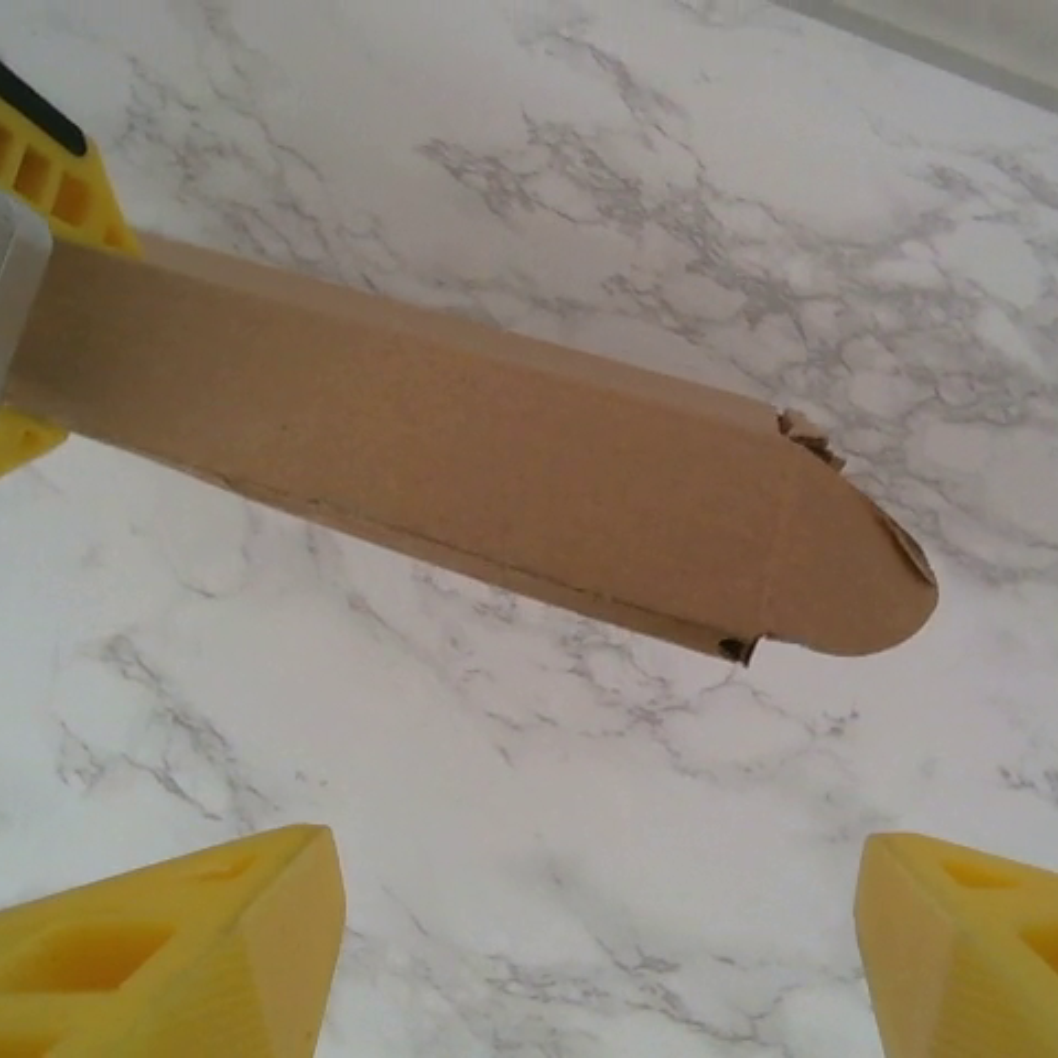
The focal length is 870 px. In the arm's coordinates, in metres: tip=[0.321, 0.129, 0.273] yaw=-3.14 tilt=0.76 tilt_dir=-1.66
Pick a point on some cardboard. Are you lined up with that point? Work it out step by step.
Cardboard: pixel (646, 501)
Spot straight below the gripper: (547, 840)
Offset right in the image ≈ 0.012 m
Offset up in the image ≈ 0.062 m
Image right, in the arm's axes = (cos(yaw), sin(yaw)) = (cos(-3.14), sin(-3.14)) = (-1.000, -0.002)
Image up, in the arm's axes = (-sin(yaw), cos(yaw)) = (0.002, -1.000)
Move = offset right × image right + offset up × image up = 0.012 × (-1.000, -0.002) + 0.062 × (0.002, -1.000) = (-0.012, -0.062) m
New position = tip + move = (0.321, 0.129) + (-0.012, -0.062) = (0.309, 0.067) m
Distance to move = √((-0.012)² + (-0.062)²) = 0.063 m
Lined up (within 0.02 m)? 0.063 ≥ 0.02, so no
